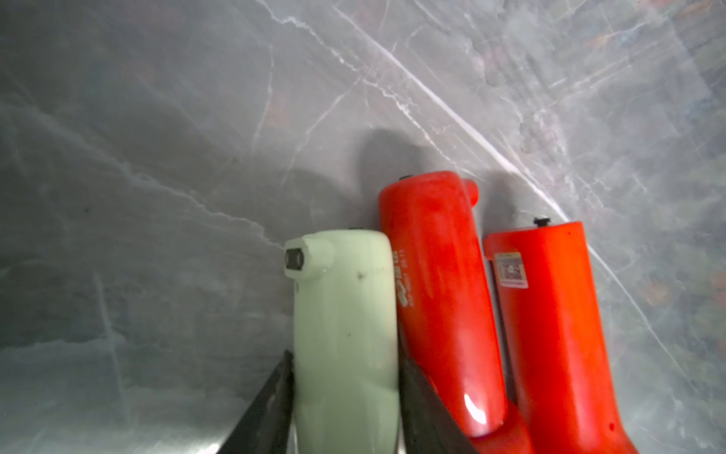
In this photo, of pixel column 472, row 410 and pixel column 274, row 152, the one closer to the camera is pixel column 472, row 410.
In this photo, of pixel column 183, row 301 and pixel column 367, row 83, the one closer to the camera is pixel column 183, row 301.
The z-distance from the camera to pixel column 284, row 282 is 4.1 inches.
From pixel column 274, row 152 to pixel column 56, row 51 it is 3.0 inches.
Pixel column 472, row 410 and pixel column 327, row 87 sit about 5.0 inches from each other.
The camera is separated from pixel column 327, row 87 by 4.4 inches.
